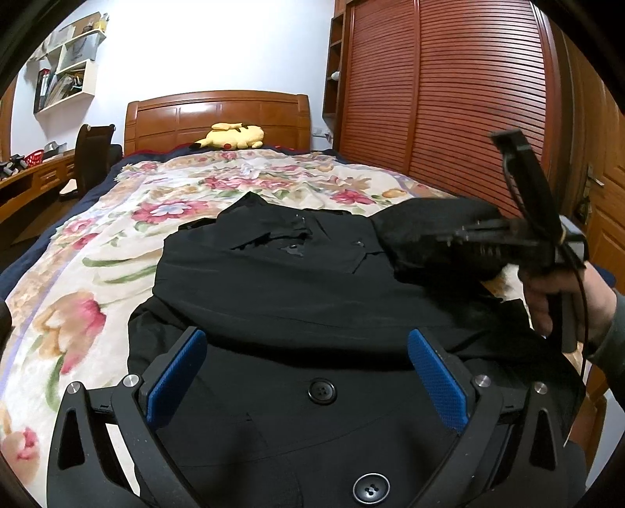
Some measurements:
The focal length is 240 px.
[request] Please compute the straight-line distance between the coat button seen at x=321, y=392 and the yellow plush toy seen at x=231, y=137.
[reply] 1545 millimetres.
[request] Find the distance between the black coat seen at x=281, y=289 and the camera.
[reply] 273 millimetres.
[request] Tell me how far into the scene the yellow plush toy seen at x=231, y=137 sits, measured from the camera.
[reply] 1334 millimetres.
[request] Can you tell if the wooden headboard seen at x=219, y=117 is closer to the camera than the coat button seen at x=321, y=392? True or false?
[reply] False.
